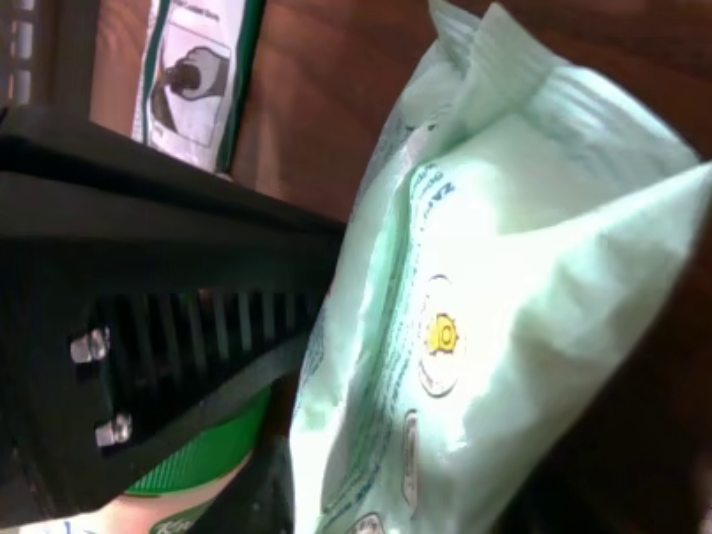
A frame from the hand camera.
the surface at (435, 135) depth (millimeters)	88
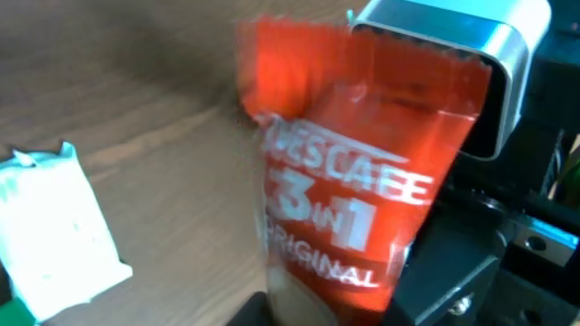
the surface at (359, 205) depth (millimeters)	69
